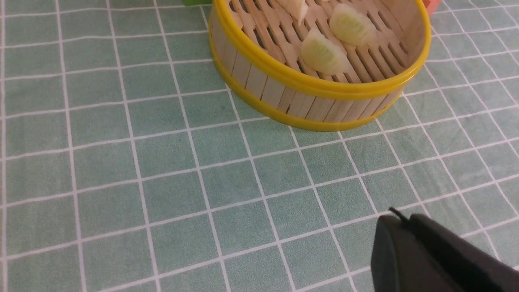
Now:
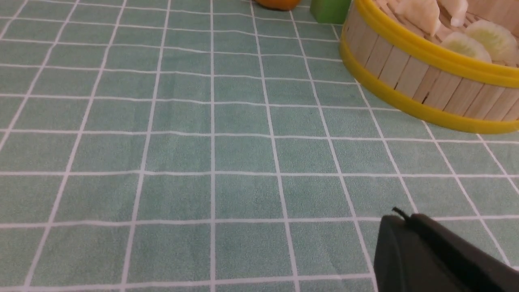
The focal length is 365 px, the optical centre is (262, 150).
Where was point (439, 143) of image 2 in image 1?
[302, 151]
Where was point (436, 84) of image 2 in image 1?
[294, 100]
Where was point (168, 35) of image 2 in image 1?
[8, 59]
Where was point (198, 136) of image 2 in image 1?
[59, 198]
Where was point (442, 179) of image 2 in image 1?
[301, 193]
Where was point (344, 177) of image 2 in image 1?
[213, 213]
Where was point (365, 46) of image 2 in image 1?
[228, 58]
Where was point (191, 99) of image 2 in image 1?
[46, 150]
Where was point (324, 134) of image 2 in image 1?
[194, 165]
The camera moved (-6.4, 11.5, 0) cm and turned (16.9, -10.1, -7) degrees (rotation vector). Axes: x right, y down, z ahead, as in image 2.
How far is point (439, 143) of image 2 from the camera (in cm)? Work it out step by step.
In image 1: (302, 151)
Lens distortion: small
With the camera's turn undone = (302, 151) rotated by (-16.9, 10.1, 7) degrees = (366, 274)
Shift in y = 274 - 143 = 131 px
Pixels from centre = 274 - 150 = 124 px
Depth = (focal length * move down - pixels from centre * move ahead) / shift = (365 * 11.5 - 124 * 0) / 131 = (4197.5 - 0) / 131 = 4197.5 / 131 = 32.0 cm
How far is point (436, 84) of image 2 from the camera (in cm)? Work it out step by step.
In image 1: (294, 100)
Lens distortion: small
With the camera's turn undone = (294, 100) rotated by (-16.9, 10.1, 7) degrees = (361, 217)
Shift in y = 217 - 84 = 133 px
Pixels from centre = 217 - 150 = 67 px
Depth = (focal length * move down - pixels from centre * move ahead) / shift = (365 * 11.5 - 67 * 0) / 133 = (4197.5 - 0) / 133 = 4197.5 / 133 = 31.6 cm
